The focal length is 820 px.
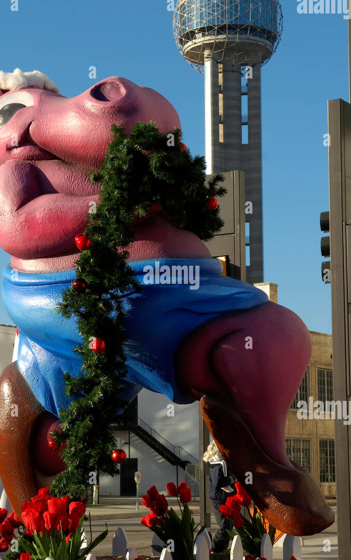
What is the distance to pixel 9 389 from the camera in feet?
17.8

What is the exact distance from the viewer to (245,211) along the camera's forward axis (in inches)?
336

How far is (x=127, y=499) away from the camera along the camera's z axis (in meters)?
30.8

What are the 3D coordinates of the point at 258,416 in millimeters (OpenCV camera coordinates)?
(513, 845, 5050)

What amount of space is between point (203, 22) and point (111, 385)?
57390 mm

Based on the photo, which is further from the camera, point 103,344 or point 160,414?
point 160,414

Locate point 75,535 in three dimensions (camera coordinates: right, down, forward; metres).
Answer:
(-0.45, 1.15, 3.67)

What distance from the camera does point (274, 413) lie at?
509 centimetres

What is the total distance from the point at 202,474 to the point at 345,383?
87.9 inches

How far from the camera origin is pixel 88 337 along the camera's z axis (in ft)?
15.6

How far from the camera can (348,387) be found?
9.12 meters

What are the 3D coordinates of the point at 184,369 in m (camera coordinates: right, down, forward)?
(0.06, 0.56, 5.09)

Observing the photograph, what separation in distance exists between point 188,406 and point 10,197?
2969cm

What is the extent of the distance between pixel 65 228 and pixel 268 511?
2.13 metres

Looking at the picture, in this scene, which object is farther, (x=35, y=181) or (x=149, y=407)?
(x=149, y=407)

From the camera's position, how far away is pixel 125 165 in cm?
480

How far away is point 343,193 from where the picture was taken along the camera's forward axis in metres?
9.56

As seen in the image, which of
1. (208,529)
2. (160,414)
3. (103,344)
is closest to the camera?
(103,344)

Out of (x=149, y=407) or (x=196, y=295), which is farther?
(x=149, y=407)

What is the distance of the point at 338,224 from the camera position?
9520 millimetres

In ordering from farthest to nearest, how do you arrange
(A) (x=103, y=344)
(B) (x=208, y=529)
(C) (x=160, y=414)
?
(C) (x=160, y=414)
(B) (x=208, y=529)
(A) (x=103, y=344)

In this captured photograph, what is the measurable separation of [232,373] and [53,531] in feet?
5.61

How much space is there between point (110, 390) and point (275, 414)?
1.09m
